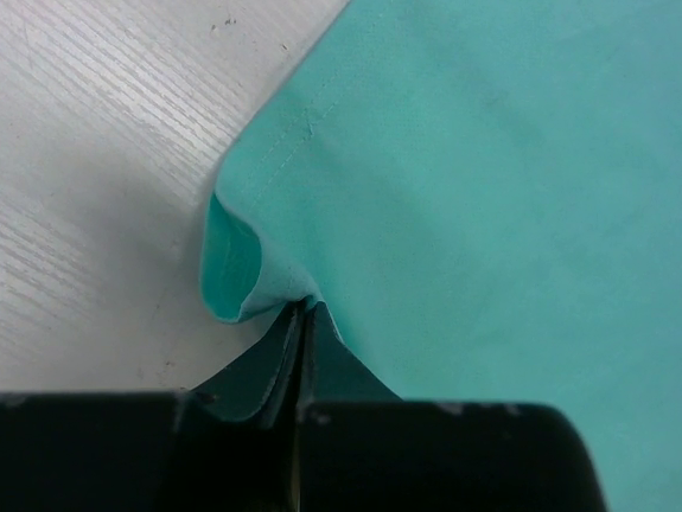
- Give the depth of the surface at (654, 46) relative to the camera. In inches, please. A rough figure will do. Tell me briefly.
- Along the camera's viewing axis, the surface at (654, 46) is 9 inches out.
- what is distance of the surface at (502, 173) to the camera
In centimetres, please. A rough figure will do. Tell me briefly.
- From the viewpoint of this photo, the surface at (502, 173) is 20 centimetres away.
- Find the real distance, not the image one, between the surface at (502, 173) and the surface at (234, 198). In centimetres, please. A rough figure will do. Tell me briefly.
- distance from the surface at (502, 173) to the surface at (234, 198) is roughly 11 centimetres
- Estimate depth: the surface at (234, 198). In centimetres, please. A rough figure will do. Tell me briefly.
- Looking through the camera, the surface at (234, 198) is about 15 centimetres away.
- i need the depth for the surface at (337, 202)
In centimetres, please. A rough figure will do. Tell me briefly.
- The surface at (337, 202) is at a depth of 17 centimetres.
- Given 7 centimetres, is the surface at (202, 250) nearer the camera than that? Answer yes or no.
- No.
